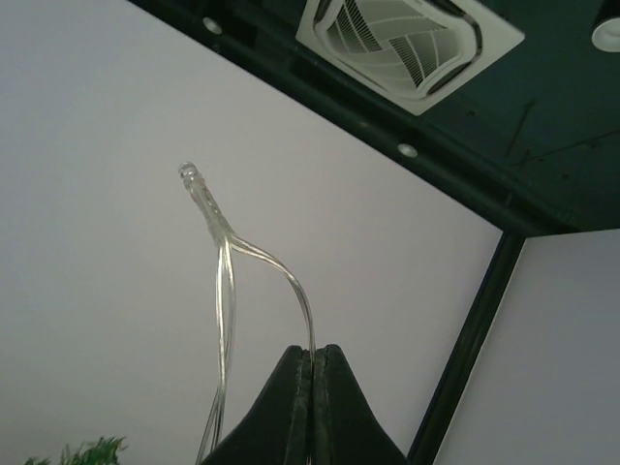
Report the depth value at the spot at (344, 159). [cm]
It's 64.7 cm away.
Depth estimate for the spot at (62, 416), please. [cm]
It's about 52.5 cm away.
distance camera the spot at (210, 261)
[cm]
58.5 cm, roughly.
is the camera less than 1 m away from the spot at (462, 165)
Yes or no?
No
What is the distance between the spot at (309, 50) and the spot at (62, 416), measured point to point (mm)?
Somewhere around 2403 mm.
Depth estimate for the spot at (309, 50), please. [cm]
Close to 243.3 cm.
